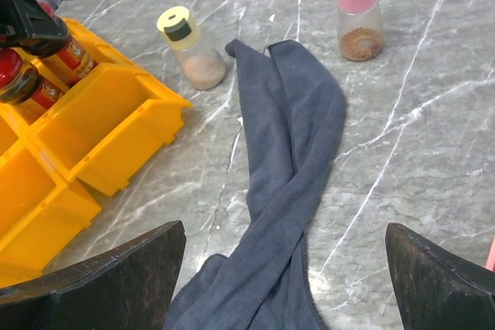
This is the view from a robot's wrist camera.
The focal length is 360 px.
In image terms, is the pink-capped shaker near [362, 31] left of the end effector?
No.

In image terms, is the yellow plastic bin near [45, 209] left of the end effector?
Yes.

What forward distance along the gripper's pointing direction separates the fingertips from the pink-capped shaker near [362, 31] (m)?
0.37 m.

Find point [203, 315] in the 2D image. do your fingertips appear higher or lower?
Higher.

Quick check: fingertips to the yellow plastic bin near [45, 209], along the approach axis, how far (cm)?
16 cm.

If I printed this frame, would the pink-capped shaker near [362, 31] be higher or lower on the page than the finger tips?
Higher.

